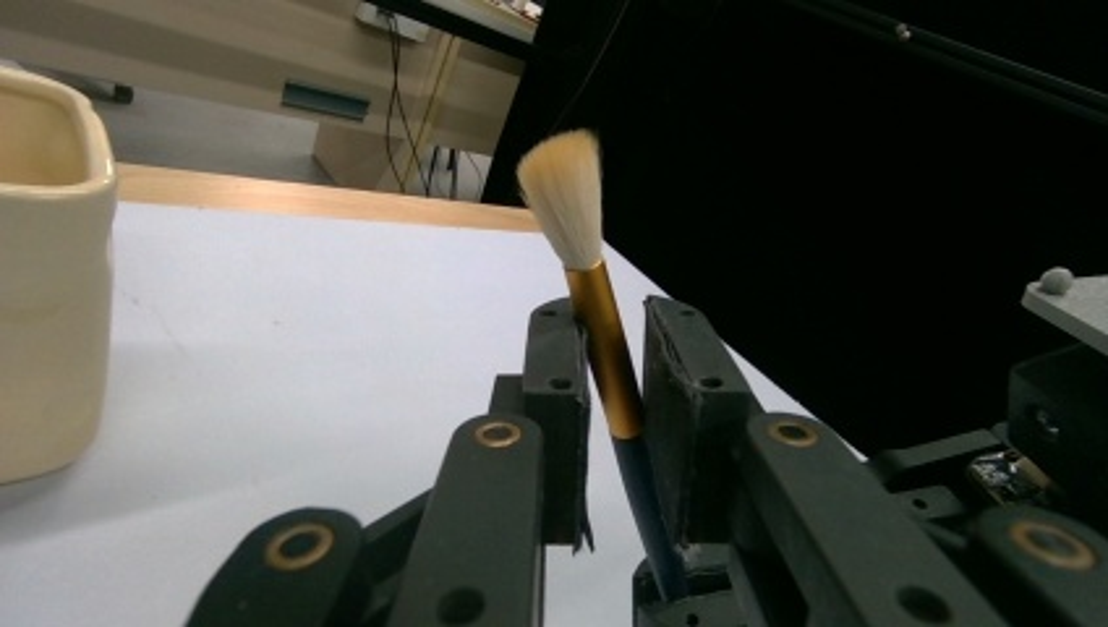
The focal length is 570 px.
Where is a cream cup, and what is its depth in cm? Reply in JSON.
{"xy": [45, 275], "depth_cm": 14.6}
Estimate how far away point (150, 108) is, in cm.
176.0
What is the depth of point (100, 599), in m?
0.168
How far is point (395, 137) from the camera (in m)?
1.558
